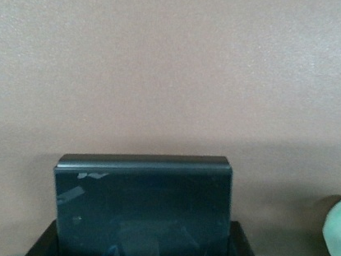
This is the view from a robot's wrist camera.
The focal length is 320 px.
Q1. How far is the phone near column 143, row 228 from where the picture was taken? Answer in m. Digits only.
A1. 0.129

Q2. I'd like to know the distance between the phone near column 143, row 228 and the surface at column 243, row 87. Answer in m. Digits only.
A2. 0.086

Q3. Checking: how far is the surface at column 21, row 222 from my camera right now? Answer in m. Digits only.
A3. 0.156

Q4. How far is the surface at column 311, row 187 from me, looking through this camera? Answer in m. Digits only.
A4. 0.173

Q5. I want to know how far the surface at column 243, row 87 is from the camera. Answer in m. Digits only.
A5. 0.164

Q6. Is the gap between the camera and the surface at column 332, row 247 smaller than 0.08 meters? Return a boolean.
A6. False

